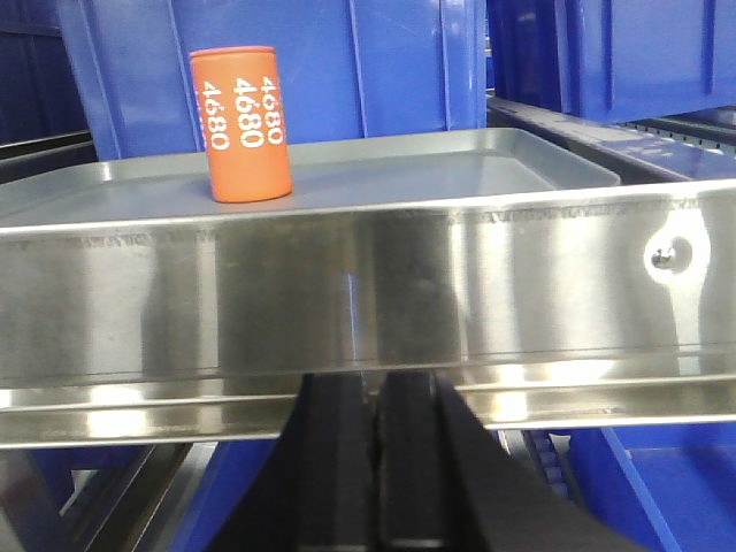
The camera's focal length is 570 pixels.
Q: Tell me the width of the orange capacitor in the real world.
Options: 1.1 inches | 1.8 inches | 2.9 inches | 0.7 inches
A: 1.8 inches
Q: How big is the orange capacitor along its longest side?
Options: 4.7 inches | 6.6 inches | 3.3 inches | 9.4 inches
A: 3.3 inches
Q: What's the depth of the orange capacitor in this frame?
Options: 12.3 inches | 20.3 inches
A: 12.3 inches
